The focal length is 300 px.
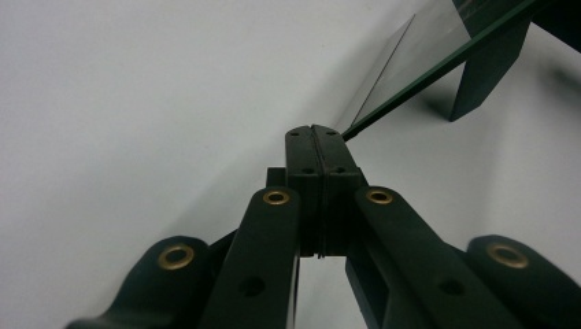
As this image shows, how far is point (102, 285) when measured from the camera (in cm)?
11.7

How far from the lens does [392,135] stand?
0.208 meters

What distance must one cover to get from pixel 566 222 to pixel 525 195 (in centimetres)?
3.3

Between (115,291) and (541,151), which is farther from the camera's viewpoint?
(541,151)

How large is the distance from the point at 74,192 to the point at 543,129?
1.169 ft

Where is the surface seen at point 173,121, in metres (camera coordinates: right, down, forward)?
(-0.065, -0.024, 0.165)

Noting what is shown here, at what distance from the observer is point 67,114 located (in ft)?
0.493

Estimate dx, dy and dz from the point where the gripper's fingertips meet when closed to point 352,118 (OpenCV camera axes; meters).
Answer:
(0.032, -0.033, 0.089)

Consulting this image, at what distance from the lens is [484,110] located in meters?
0.258

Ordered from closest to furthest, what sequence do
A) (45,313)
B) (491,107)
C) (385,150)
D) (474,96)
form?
1. (45,313)
2. (385,150)
3. (474,96)
4. (491,107)

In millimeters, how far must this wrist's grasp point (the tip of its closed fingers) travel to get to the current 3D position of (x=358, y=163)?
81

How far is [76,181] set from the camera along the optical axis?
0.135 m

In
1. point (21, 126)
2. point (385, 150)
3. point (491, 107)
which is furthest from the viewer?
point (491, 107)

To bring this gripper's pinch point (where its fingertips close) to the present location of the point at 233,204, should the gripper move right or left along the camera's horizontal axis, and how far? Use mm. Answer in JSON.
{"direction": "left", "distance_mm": 39}

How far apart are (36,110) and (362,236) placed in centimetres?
16.9

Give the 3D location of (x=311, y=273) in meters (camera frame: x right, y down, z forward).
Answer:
(0.010, 0.052, 0.142)

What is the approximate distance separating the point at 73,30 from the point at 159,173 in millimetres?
113

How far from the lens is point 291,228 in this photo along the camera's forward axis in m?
0.064

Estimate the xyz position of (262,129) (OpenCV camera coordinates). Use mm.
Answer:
(-17, -21, 178)

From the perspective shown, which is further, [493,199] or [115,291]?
[493,199]

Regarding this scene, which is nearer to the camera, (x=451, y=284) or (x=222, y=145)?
(x=451, y=284)

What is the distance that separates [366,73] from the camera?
0.238m

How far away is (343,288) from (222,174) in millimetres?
83

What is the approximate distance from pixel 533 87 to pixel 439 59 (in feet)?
0.888

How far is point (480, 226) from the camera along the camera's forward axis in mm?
187

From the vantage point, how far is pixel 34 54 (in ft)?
0.536

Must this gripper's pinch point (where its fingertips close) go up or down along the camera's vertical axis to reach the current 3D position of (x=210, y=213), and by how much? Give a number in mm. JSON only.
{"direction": "down", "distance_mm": 21}
